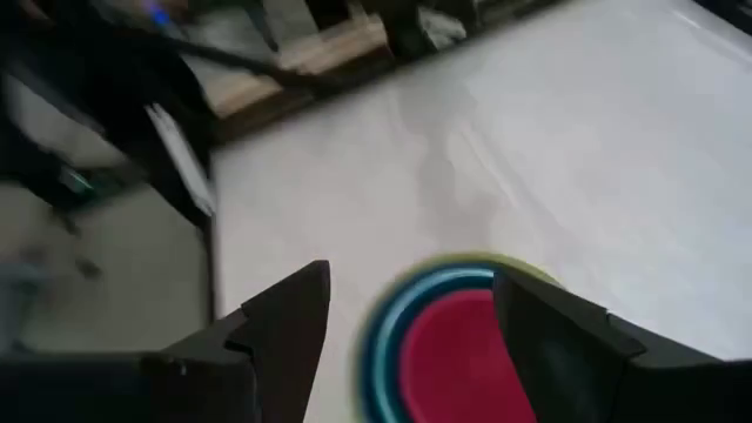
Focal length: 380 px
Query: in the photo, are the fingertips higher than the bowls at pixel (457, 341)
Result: yes
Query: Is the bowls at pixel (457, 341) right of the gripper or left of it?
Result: right
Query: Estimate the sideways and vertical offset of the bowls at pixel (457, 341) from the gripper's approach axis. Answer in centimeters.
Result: right: 5.5 cm, down: 15.0 cm
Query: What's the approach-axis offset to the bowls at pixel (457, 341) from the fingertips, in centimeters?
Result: approximately 15.6 cm
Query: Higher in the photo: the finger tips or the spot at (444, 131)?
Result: the spot at (444, 131)
